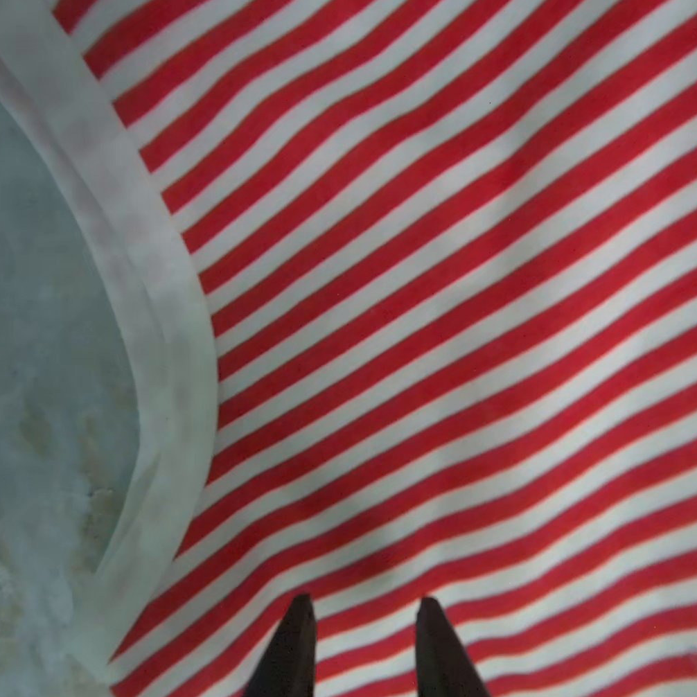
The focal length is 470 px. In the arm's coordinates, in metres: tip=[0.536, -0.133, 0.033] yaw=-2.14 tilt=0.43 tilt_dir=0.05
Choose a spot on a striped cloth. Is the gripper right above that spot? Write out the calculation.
Striped cloth: pixel (599, 194)
Spot straight below the gripper: (380, 557)
Gap right in the image ≈ 0.045 m
Gap up in the image ≈ 0.080 m
Image right, in the arm's axes = (cos(yaw), sin(yaw)) = (cos(-2.14), sin(-2.14)) = (-0.539, -0.842)
Image up, in the arm's axes = (-sin(yaw), cos(yaw)) = (0.842, -0.539)
Move = gap right × image right + gap up × image up = 0.045 × (-0.539, -0.842) + 0.080 × (0.842, -0.539) = (0.043, -0.081) m
New position = tip + move = (0.536, -0.133) + (0.043, -0.081) = (0.579, -0.214) m
Distance to move = √(0.043² + (-0.081)²) = 0.092 m
Lined up (within 0.02 m)? 0.092 ≥ 0.02, so no
